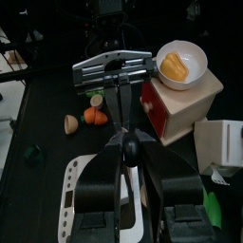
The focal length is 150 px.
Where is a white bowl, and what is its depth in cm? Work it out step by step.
Pixel: (195, 57)
Edges: (172, 41), (191, 88)
Apparent size = √((191 − 172)² + (88 − 41)²) = 51 px
Physical size ≈ 12.5 cm
Distance = focal length × physical size ÷ apparent size = 150 × 12.5 ÷ 51 = 36.8 cm
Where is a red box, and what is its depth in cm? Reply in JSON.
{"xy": [180, 104], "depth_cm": 33.3}
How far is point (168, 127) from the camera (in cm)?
36.8
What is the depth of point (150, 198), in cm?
10.9
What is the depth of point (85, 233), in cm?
6.5
